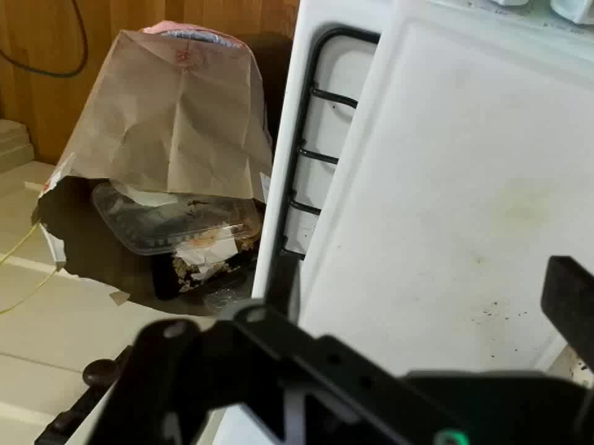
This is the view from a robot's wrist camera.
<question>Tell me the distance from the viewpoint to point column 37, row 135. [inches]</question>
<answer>Close to 67.2 inches.</answer>
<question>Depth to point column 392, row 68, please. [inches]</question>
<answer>Estimated at 14.5 inches.</answer>
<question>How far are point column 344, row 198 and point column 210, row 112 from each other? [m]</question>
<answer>Around 0.347 meters, point to point.</answer>
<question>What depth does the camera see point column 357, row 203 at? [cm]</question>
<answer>Close to 42.9 centimeters.</answer>
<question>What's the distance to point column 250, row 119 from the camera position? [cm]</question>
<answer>72.2 centimeters, roughly.</answer>
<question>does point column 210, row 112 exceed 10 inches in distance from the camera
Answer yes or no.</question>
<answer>Yes</answer>
